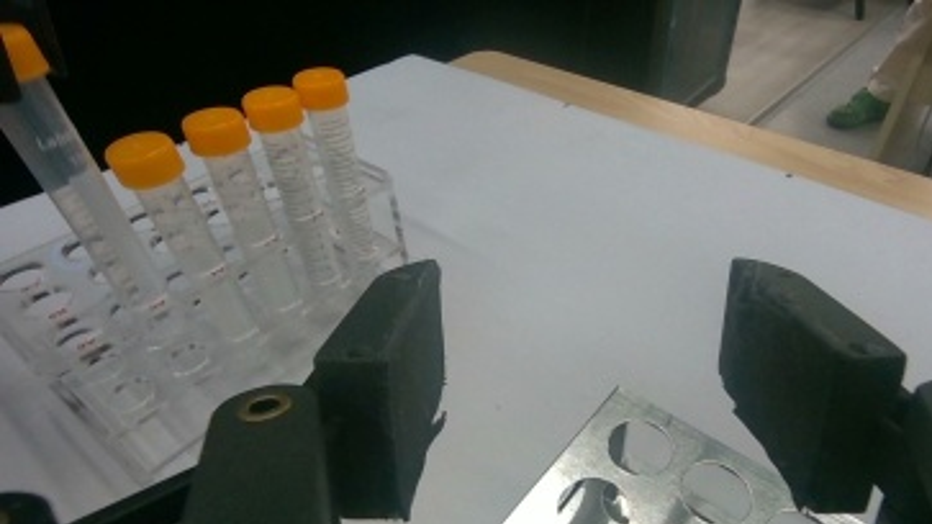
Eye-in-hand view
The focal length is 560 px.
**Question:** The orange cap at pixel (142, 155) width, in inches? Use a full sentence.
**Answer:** To grasp the orange cap at pixel (142, 155), the gripper must open about 0.8 inches.

